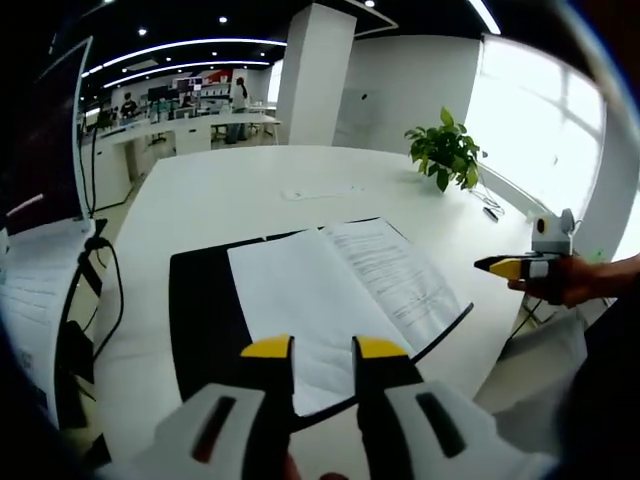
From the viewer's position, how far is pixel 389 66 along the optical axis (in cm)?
225.8

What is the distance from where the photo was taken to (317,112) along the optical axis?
2.55m

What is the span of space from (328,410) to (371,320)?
140 mm

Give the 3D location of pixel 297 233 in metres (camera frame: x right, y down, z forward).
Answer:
(-0.049, -0.013, 0.415)

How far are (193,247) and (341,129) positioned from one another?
3700 mm

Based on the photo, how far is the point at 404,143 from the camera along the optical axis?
252.9cm

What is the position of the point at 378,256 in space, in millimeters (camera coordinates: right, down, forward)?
(108, 32, 393)

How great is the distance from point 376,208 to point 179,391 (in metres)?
0.59

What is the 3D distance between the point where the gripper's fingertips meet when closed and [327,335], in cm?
15.2

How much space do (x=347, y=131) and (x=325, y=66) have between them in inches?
52.40

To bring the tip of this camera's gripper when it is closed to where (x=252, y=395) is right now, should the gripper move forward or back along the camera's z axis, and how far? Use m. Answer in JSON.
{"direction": "back", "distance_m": 0.059}

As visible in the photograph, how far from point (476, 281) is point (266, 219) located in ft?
1.66

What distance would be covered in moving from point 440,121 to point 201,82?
477.6 centimetres

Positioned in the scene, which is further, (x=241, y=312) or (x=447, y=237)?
(x=447, y=237)

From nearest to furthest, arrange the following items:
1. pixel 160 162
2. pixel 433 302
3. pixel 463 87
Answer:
1. pixel 433 302
2. pixel 160 162
3. pixel 463 87

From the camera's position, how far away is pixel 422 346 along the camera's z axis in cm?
24.6

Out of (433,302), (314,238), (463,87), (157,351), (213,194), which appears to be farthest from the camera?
(463,87)

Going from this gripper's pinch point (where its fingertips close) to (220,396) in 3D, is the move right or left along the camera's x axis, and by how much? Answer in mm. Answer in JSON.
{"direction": "left", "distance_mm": 38}

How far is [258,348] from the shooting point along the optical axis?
0.306 ft

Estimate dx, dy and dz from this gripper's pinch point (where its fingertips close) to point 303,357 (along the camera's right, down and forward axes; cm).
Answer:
(-2.6, 8.2, 10.8)

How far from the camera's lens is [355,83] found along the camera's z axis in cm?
283.6

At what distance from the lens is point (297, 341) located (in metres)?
0.24

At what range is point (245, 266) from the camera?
0.33m

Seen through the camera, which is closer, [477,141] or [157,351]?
[157,351]

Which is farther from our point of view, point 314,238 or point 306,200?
point 306,200

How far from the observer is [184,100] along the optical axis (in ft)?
9.25

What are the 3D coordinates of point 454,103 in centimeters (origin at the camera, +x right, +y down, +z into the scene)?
(160.2, -165.1, 177.2)
